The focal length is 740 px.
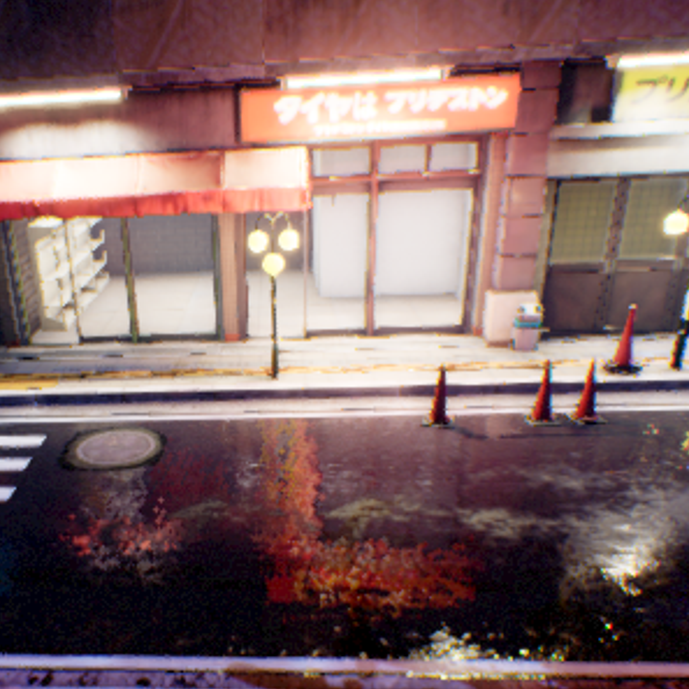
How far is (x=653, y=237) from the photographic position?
16.0m

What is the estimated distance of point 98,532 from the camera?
7.45 m

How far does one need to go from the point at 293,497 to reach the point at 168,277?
11.2 metres

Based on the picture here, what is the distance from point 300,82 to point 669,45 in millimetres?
4708

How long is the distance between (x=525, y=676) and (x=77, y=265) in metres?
13.6

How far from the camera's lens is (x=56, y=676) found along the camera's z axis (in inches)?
211

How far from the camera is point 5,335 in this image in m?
12.6

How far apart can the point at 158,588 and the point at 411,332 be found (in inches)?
313

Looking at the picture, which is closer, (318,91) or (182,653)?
(182,653)

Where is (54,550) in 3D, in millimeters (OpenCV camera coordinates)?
(-3005, 2139, 7077)

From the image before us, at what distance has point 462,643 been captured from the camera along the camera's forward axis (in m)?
6.13

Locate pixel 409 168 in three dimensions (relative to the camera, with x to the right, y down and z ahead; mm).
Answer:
(1072, -3297, 15489)

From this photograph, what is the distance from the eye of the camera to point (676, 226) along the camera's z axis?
38.1 feet

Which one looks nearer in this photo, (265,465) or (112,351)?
(265,465)

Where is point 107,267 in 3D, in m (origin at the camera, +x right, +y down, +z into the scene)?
(-6.03, -1.88, 18.30)

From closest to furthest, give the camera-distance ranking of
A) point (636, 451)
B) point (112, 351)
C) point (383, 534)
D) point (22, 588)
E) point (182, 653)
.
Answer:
point (182, 653) < point (22, 588) < point (383, 534) < point (636, 451) < point (112, 351)

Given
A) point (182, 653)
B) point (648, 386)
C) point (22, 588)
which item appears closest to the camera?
point (182, 653)

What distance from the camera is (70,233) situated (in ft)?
48.2

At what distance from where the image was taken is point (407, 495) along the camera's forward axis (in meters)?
8.51

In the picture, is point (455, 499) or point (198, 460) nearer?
point (455, 499)

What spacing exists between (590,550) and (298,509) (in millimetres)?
2912

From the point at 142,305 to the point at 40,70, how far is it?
6301mm

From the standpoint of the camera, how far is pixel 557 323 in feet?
43.5
